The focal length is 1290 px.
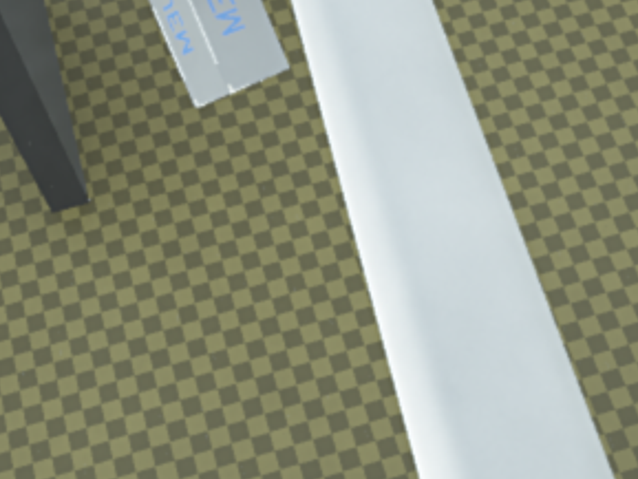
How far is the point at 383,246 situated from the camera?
1.087ft

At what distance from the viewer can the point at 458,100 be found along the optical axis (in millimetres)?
357

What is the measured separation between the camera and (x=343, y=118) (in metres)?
0.361

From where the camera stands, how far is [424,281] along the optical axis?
12.47 inches

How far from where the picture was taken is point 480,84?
1.850m

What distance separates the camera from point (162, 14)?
2.323 ft

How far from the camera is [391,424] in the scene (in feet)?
5.407

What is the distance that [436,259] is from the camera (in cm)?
31.8

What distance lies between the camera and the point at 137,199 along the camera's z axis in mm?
1804
